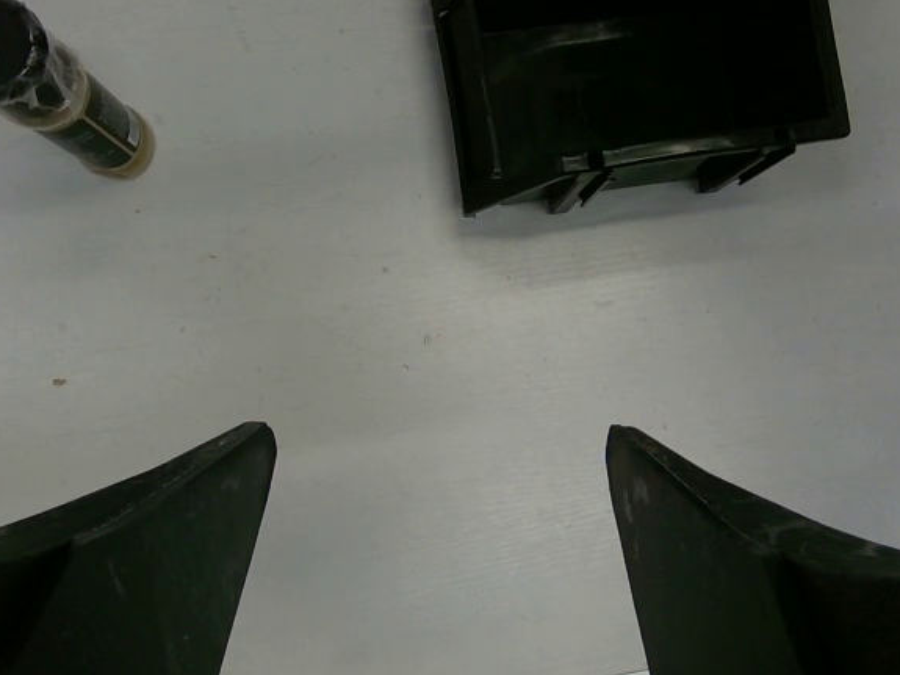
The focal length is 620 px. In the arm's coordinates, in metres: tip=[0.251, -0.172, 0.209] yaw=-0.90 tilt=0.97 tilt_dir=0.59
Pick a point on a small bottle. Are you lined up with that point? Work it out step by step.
Small bottle: pixel (24, 72)
Where the gripper would land if lowered vertically: (414, 427)
Offset right in the image ≈ -0.155 m
Offset up in the image ≈ 0.138 m
Image right, in the arm's axes = (cos(yaw), sin(yaw)) = (cos(-0.90), sin(-0.90)) = (0.622, -0.783)
Image up, in the arm's axes = (-sin(yaw), cos(yaw)) = (0.783, 0.622)
Move = offset right * image right + offset up * image up = -0.155 * (0.622, -0.783) + 0.138 * (0.783, 0.622) = (0.012, 0.207) m
Goal = tip + move = (0.251, -0.172) + (0.012, 0.207) = (0.263, 0.035) m
Distance to move = sqrt(0.012^2 + 0.207^2) = 0.207 m
Lined up (within 0.02 m)? 0.207 >= 0.02, so no
